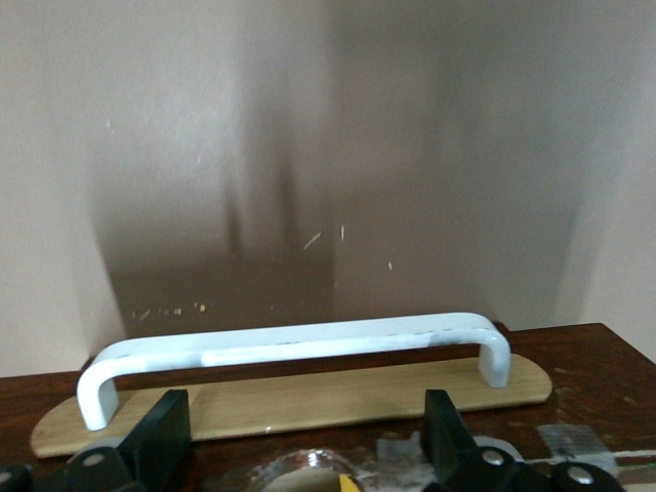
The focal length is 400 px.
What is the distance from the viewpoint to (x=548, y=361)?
220 millimetres

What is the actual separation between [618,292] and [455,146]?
0.681 feet

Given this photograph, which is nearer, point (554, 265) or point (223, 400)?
point (223, 400)

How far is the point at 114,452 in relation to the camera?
0.109 meters

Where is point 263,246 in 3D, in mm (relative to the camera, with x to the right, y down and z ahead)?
(-49, -3, 292)

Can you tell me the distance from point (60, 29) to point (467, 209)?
283 millimetres

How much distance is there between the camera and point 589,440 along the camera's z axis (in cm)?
17.3

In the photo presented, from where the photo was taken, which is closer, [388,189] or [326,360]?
[326,360]

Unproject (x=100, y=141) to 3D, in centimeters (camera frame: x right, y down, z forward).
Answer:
(-14.7, -6.9, 25.2)

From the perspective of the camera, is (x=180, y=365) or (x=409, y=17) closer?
(x=180, y=365)

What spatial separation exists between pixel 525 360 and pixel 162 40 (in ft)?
0.898

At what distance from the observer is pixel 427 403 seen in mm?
140

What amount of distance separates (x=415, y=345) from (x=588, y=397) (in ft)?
0.325

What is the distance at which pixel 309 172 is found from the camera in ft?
0.898

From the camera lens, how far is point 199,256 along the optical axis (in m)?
0.290

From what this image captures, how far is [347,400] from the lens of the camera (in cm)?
18.7

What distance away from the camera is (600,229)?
315 millimetres
